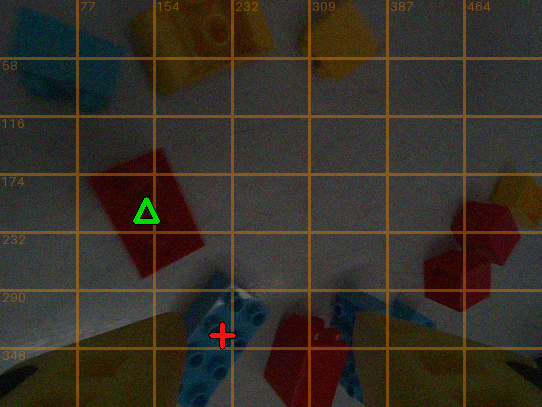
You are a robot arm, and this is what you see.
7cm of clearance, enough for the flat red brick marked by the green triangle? yes
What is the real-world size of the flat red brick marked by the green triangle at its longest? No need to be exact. 5cm
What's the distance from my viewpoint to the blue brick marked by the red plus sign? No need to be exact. 16cm
